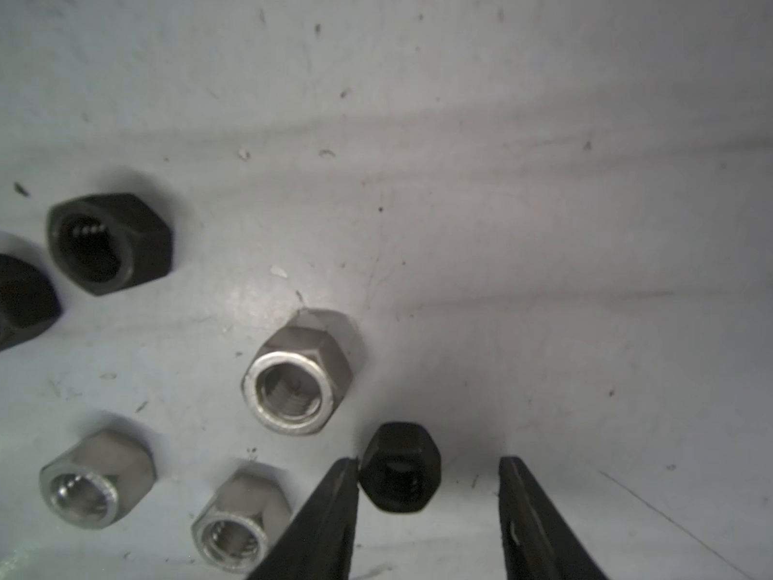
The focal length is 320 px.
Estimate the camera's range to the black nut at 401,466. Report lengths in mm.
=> approx. 90 mm
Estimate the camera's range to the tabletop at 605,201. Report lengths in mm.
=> approx. 76 mm
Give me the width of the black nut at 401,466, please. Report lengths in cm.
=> approx. 2.2 cm
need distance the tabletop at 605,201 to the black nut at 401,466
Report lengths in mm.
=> approx. 83 mm
